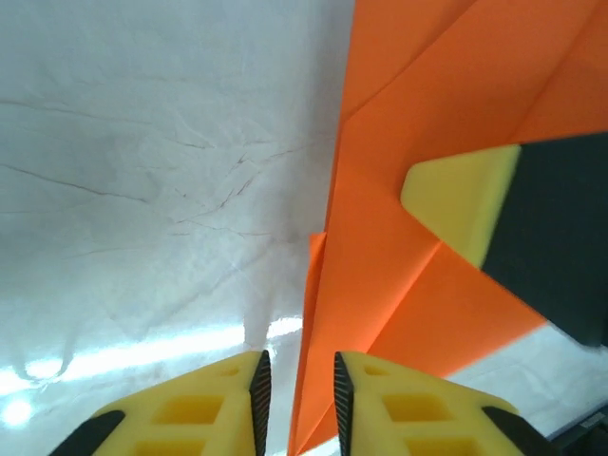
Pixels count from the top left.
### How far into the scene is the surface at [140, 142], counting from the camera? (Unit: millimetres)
128mm

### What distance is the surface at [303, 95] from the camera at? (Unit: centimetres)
15.7cm

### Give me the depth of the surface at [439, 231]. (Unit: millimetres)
115mm

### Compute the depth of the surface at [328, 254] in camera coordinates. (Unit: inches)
5.5in

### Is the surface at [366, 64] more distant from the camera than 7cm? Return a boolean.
True

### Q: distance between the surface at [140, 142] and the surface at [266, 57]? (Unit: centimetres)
5.9cm

